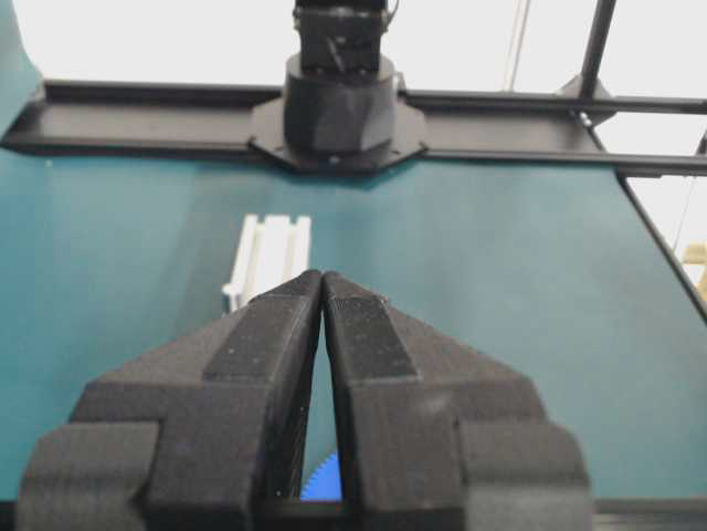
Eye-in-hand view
<question>Which has more distance from the camera: the spot at x=143, y=316 or the spot at x=297, y=210?</question>
<answer>the spot at x=297, y=210</answer>
<question>does the spot at x=428, y=292 sit closer to the lens than the spot at x=609, y=170 does
Answer yes or no.</question>
<answer>yes</answer>
<question>I'd like the distance from the camera to the spot at x=30, y=257.</question>
<answer>62.7 centimeters</answer>
